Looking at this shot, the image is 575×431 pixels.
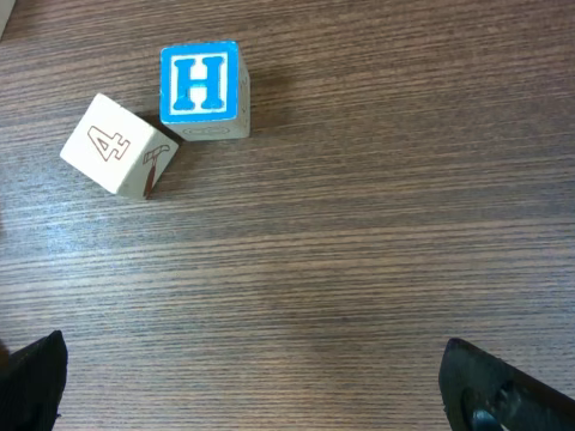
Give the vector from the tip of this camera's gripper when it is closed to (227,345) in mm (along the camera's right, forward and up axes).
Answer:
(-18, 75, -23)

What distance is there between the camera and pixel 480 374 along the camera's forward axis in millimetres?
83

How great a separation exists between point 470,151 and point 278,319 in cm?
10.7

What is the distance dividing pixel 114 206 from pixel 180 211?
3.2 centimetres

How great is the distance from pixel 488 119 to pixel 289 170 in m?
0.085

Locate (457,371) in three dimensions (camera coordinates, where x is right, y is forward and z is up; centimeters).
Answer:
(3.8, 9.2, -3.6)

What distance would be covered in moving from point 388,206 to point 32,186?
0.548ft

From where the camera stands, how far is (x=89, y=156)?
0.146m

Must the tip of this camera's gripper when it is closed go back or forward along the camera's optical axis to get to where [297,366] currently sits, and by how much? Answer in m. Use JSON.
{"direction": "forward", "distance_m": 0.073}

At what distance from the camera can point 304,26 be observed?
0.175m

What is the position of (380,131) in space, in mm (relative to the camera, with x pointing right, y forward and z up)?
(39, 170, 36)

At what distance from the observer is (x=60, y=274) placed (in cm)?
17.6

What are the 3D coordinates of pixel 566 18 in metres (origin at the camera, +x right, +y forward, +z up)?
(0.114, 0.169, 0.081)

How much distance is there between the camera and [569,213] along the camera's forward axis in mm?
165

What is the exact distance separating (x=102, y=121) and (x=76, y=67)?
58mm

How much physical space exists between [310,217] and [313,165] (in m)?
0.023

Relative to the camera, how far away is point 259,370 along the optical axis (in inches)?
6.63

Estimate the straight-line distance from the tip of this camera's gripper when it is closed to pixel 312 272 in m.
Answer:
0.078

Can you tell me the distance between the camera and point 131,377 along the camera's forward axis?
0.171 m

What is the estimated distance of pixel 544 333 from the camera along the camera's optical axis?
163 mm

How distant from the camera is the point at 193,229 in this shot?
0.568 feet

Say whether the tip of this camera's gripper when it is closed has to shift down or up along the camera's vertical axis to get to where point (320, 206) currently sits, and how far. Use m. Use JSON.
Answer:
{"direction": "up", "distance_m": 0.038}
